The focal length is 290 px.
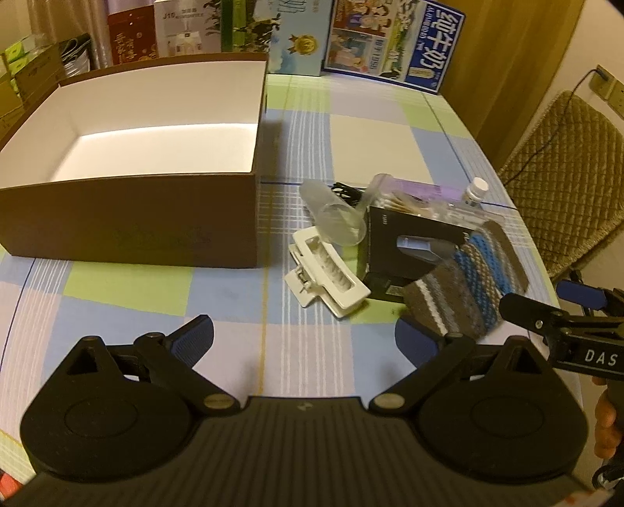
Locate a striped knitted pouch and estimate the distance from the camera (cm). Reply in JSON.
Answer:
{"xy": [465, 288], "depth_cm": 21.3}

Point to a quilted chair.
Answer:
(565,175)

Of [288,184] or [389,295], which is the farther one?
[288,184]

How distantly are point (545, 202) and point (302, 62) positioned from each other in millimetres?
758

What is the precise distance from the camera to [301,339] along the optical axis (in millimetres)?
235

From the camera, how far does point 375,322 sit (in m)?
0.251

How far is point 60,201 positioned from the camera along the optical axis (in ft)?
0.556

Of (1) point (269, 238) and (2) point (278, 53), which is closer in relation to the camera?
(1) point (269, 238)

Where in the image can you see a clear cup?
[336, 218]

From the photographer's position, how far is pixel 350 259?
0.942 ft

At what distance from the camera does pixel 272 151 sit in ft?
1.216

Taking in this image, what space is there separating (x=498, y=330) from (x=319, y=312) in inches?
7.83

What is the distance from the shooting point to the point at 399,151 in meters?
0.406

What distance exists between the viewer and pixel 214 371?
0.209 m

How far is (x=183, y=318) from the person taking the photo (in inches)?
9.12

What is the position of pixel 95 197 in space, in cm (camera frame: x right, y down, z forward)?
(-15.6, -3.7, 17.3)

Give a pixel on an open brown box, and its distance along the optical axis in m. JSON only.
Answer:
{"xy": [128, 218], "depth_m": 0.196}

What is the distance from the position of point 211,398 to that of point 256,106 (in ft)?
1.288

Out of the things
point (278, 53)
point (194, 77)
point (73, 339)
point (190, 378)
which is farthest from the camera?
point (278, 53)

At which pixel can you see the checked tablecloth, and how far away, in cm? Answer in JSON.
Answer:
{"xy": [371, 133], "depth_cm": 42.4}

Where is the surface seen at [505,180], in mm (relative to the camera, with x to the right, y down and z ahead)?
(669, -221, 779)

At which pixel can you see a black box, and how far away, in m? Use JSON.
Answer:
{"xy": [409, 241], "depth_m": 0.253}

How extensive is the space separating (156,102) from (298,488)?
17.61 inches
